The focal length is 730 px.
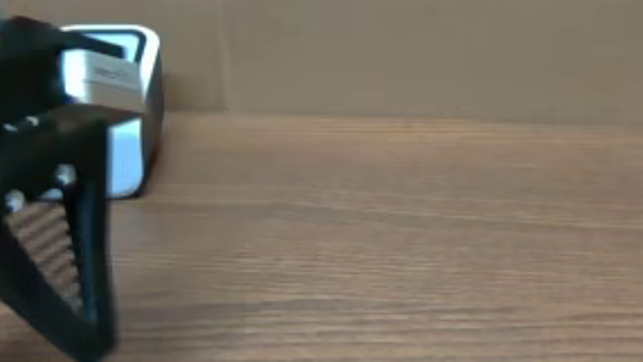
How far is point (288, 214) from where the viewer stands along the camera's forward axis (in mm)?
499

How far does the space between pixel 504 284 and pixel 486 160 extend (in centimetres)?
16.2

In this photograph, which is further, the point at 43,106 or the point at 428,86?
the point at 428,86

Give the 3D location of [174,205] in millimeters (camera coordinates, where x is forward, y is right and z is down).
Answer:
(512, -99, 16)

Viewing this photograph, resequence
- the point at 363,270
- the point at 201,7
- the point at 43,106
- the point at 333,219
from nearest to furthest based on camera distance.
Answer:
the point at 43,106, the point at 363,270, the point at 333,219, the point at 201,7

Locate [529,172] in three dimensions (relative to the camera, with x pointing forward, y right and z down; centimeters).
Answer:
(54.3, 15.9, -0.7)

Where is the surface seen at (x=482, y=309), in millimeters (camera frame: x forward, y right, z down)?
(405, 90, 71)

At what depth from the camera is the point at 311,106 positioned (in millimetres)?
645

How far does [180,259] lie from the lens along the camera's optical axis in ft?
1.50

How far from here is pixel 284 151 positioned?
584 mm

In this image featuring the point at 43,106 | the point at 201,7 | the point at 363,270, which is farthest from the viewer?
the point at 201,7

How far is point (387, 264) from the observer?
445 millimetres

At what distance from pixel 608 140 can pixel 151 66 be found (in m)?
0.37

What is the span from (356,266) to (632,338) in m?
0.16

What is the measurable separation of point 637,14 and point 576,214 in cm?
19.5

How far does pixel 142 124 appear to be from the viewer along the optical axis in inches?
20.32

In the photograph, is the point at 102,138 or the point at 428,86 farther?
the point at 428,86

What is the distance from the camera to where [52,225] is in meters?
0.25

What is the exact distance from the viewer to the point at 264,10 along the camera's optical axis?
610 millimetres

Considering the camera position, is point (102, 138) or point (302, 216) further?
point (302, 216)

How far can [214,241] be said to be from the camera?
1.553 feet

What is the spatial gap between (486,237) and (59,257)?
0.29 metres

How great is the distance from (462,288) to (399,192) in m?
0.12
